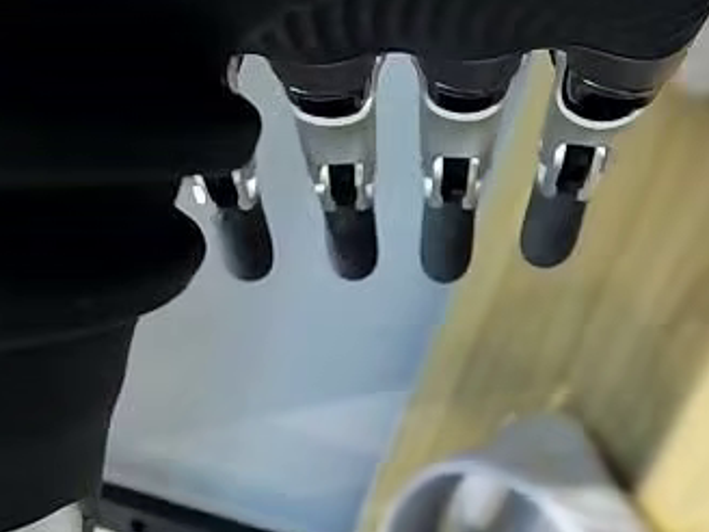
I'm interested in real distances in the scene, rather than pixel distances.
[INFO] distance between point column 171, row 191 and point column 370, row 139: 85 millimeters
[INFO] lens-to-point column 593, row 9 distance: 80 millimeters
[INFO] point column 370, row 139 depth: 152 millimeters
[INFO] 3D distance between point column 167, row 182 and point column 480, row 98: 78 millimeters
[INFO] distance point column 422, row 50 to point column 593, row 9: 19 millimeters
